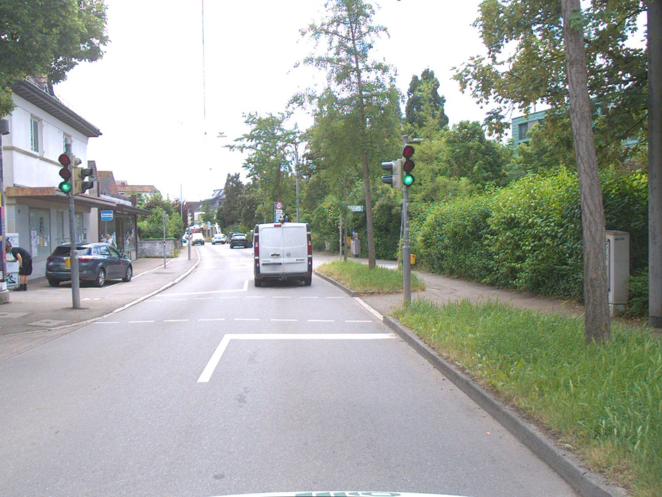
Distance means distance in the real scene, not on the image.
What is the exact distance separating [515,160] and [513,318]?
37.2 metres

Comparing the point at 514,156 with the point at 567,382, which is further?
the point at 514,156

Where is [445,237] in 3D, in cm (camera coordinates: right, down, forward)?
(404, -35, 2374)

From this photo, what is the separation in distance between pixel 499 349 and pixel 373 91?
1438 cm

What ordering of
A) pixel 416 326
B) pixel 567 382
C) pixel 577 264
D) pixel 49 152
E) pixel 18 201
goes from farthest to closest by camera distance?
pixel 49 152 → pixel 18 201 → pixel 577 264 → pixel 416 326 → pixel 567 382

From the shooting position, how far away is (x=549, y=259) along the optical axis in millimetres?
15206

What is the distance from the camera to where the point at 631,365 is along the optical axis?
5445 mm

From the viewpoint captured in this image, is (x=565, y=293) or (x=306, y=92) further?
(x=306, y=92)

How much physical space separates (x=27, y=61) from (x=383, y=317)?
749cm

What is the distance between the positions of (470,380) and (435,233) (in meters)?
18.4

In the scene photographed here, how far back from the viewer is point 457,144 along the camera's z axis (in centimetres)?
4586

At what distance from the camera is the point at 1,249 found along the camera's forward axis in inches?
609

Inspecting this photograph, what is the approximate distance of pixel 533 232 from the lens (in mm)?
15657

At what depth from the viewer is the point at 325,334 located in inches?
417

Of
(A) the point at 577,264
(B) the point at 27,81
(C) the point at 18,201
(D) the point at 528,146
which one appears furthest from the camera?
(D) the point at 528,146

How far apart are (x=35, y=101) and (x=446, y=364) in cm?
2067

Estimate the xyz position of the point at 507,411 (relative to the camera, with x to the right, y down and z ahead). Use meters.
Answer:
(1.54, 1.36, 5.90)

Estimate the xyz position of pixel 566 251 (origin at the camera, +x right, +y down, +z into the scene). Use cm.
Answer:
(508, 7, 1457)

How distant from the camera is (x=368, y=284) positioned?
1755cm

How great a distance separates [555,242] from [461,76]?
563 cm

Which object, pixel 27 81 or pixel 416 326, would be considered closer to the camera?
pixel 416 326

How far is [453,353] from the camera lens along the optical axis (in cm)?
802

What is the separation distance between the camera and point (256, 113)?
184 feet
